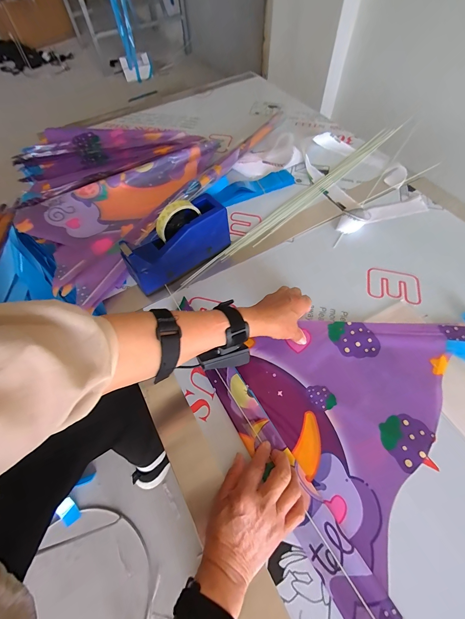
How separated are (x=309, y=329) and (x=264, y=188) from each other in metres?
0.381

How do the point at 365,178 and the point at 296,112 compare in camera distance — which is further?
the point at 296,112

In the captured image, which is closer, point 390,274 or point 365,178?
point 390,274

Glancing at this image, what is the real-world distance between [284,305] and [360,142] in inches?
26.75

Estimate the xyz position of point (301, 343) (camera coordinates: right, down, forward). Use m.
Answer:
(0.113, 0.057, 0.456)

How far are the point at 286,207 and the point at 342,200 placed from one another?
0.134m

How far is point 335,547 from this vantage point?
0.329 meters

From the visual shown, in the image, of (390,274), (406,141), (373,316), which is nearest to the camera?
(373,316)

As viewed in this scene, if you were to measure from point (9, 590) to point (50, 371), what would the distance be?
0.289 m

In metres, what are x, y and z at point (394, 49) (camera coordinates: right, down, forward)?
(0.682, -1.094, 1.169)

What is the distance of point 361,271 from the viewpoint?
0.537 meters

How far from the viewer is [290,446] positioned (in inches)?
15.25

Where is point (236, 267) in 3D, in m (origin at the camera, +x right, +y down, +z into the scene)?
(0.008, -0.084, 0.552)

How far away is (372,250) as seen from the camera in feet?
1.836

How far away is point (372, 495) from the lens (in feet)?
1.166

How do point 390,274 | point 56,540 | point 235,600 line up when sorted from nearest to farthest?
1. point 235,600
2. point 390,274
3. point 56,540

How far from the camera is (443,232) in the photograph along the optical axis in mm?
577

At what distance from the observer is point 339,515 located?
13.59 inches

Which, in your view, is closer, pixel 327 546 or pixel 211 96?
pixel 327 546

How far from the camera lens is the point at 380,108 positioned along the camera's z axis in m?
1.330

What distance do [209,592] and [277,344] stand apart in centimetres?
30.7

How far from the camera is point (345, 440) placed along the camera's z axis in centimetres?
38.6

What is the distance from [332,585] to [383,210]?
654mm
